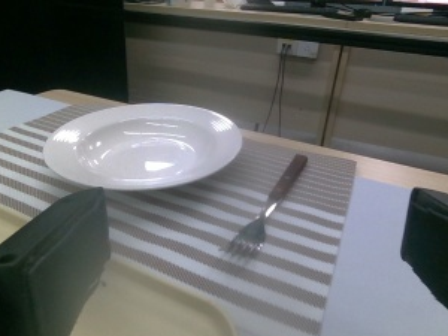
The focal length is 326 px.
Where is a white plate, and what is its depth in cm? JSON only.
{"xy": [142, 143], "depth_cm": 40.6}
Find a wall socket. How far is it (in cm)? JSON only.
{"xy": [299, 48], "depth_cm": 133.9}
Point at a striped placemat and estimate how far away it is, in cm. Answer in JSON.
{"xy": [299, 262], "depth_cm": 25.6}
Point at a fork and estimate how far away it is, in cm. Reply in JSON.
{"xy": [269, 206], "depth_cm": 31.2}
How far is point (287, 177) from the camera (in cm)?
35.1
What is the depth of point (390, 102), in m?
1.335
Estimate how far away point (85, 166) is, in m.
0.334
